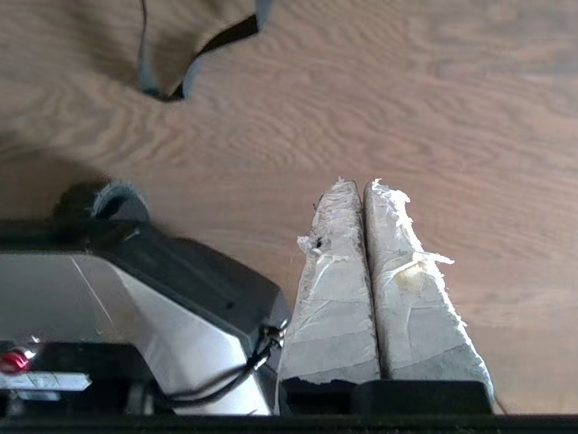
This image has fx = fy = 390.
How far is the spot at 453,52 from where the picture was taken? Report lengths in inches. About 18.5 in from the camera.
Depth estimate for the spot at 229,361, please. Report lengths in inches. Close to 15.4 in.
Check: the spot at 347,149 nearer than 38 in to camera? Yes
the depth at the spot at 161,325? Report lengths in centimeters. The depth is 37.9 cm.
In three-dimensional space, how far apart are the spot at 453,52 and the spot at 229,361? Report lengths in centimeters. roughly 44.6 cm
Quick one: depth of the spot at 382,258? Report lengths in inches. It's 3.6 in away.
